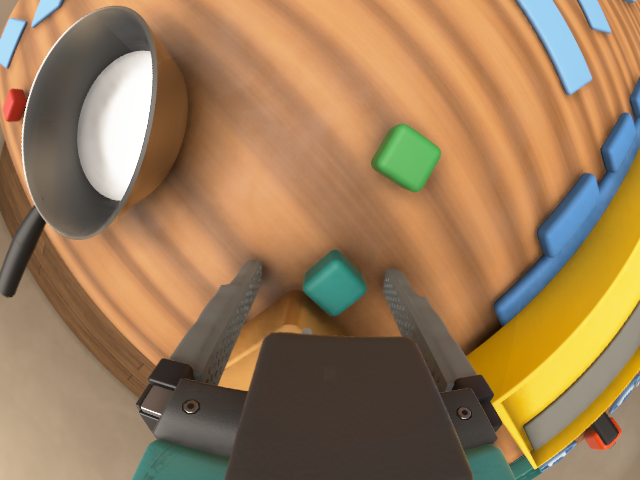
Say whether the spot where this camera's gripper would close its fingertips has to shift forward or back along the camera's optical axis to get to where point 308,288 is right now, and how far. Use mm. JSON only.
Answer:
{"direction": "back", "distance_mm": 22}

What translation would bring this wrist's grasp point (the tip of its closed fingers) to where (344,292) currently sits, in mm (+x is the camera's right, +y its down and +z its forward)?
(12, 6, -21)

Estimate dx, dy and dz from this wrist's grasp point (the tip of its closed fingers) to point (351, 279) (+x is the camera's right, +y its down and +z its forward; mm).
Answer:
(15, -2, -23)

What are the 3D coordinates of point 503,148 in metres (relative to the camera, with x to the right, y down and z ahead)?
(0.129, -0.064, 0.141)

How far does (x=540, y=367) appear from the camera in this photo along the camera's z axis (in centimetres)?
11.7

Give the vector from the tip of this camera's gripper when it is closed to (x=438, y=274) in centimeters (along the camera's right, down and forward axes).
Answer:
(8.2, 0.1, 0.2)

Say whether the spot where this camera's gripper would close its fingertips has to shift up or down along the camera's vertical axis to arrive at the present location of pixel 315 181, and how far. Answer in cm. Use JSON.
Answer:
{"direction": "up", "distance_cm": 5.9}

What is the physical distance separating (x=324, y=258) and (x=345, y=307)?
0.106 feet

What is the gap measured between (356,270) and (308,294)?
0.033m

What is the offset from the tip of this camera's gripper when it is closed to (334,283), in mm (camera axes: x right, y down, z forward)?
(6, 1, -23)

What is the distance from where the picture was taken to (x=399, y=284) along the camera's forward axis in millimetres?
143

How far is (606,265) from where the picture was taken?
112 millimetres

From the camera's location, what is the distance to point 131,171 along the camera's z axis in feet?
0.464

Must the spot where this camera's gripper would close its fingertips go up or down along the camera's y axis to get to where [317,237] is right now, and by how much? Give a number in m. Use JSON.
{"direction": "up", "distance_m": 0.026}

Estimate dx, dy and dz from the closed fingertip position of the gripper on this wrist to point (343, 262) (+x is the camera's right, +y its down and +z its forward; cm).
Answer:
(1.1, -1.1, -2.3)

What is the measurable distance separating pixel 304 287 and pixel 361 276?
3.6cm

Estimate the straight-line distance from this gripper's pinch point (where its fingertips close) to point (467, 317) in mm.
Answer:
126

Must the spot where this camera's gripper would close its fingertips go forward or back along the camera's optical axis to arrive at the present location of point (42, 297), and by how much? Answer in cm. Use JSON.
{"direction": "forward", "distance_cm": 87.4}

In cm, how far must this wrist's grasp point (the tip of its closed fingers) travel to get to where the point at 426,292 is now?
7.6

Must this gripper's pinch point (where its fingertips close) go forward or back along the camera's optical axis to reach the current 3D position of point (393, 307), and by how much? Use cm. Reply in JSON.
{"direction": "back", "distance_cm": 2.5}
